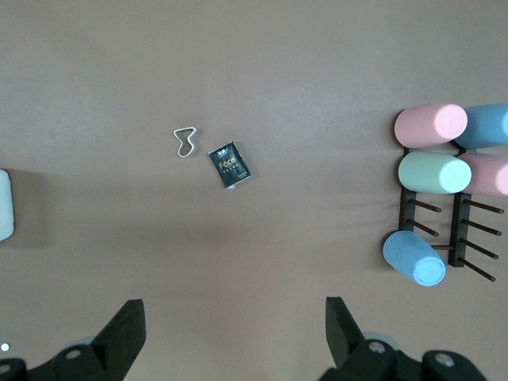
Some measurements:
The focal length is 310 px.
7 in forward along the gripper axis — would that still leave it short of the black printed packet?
Yep.
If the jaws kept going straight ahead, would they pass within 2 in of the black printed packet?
Nope.
